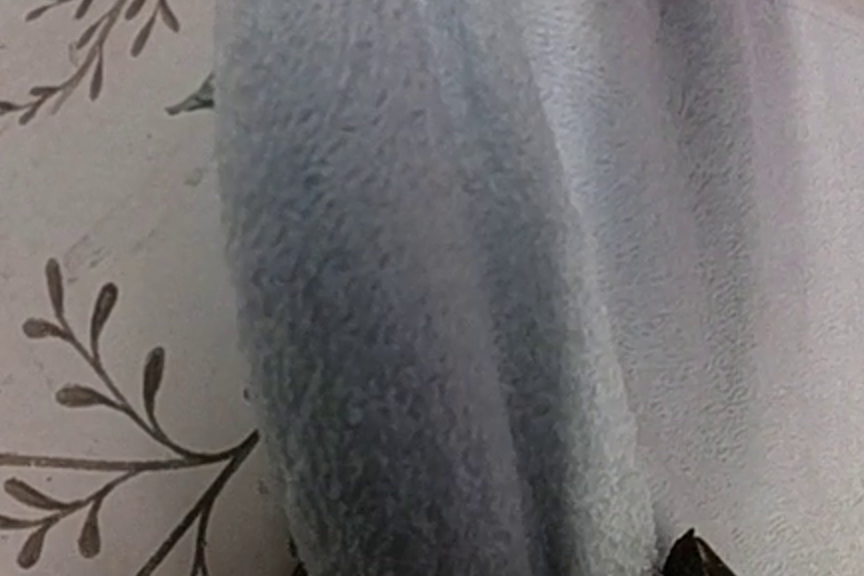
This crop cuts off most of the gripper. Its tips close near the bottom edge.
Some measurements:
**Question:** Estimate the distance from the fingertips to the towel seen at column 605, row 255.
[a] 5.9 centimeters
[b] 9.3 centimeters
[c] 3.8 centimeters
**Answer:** [a]

